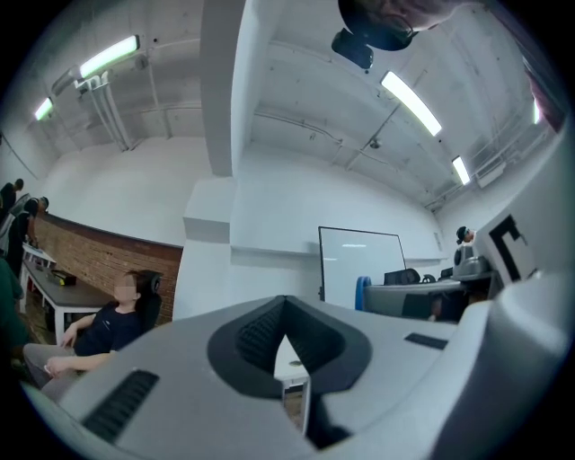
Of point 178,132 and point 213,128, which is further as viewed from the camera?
point 178,132

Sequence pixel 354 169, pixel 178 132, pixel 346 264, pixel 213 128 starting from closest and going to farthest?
pixel 213 128 → pixel 346 264 → pixel 178 132 → pixel 354 169

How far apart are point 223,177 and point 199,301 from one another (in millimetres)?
1153

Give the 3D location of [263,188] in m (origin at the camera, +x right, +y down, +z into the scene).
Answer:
(-0.279, -0.482, 1.561)

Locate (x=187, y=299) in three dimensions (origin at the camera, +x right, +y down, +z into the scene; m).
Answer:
(-0.796, 0.567, 0.865)

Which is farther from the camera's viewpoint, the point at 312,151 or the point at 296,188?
the point at 312,151

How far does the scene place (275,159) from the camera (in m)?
1.85

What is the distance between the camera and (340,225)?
166.3cm

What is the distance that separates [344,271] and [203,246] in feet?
4.30

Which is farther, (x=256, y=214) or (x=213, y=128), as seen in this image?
(x=256, y=214)

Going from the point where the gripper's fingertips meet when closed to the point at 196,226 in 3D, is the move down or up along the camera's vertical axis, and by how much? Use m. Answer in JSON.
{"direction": "up", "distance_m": 0.069}

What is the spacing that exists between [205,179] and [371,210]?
7.803 feet

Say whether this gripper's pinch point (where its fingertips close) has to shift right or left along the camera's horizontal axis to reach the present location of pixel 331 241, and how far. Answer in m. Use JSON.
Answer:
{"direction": "right", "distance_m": 0.428}

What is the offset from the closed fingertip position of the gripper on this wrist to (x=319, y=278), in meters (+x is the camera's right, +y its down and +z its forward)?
(0.353, 0.502, 1.340)

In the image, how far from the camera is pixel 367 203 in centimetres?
209.3

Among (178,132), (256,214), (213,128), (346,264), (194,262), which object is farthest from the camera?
(178,132)

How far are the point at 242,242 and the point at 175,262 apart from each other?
2.442 ft

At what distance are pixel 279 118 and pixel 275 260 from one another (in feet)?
6.25

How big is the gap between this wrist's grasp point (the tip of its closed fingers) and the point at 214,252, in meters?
1.18

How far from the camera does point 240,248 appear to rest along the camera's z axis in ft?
4.11

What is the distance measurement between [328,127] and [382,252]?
203.9cm

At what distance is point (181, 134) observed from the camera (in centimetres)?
160.1

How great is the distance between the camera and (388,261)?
1.36m

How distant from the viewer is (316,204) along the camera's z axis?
1.70 m

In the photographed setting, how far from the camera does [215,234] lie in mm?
1093

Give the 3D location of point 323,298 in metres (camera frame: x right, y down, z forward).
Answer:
(0.313, 0.600, 1.063)

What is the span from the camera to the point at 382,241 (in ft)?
4.79
